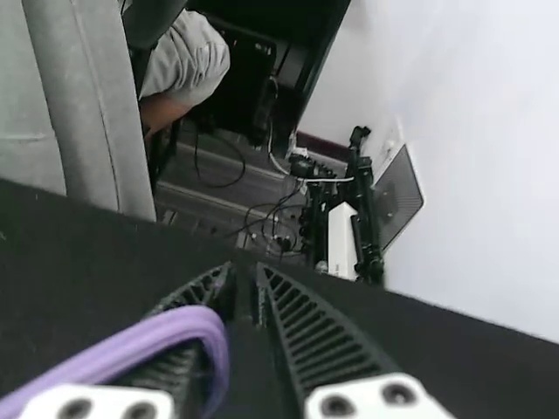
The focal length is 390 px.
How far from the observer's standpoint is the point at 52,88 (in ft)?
1.433

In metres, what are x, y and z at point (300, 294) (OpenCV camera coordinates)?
(0.004, 0.024, 0.111)

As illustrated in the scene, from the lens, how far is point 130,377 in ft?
0.278

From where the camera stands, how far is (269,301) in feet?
0.369

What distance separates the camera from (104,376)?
8.1 cm

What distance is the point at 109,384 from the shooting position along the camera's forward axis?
0.270 ft

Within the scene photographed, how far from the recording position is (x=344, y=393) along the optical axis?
7.8cm

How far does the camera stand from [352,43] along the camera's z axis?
139.6cm

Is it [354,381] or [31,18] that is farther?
[31,18]

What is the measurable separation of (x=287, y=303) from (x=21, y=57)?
42.9 cm

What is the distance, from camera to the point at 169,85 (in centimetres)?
98.8

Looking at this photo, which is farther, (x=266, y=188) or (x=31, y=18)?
(x=266, y=188)

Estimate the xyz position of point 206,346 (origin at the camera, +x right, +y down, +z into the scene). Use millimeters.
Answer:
(-20, 34, 97)

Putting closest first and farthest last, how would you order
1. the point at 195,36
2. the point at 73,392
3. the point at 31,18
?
1. the point at 73,392
2. the point at 31,18
3. the point at 195,36

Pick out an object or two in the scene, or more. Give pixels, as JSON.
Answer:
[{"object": "cord", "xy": [144, 345]}, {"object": "grey curtain", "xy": [79, 105]}]

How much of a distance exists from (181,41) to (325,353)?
970mm
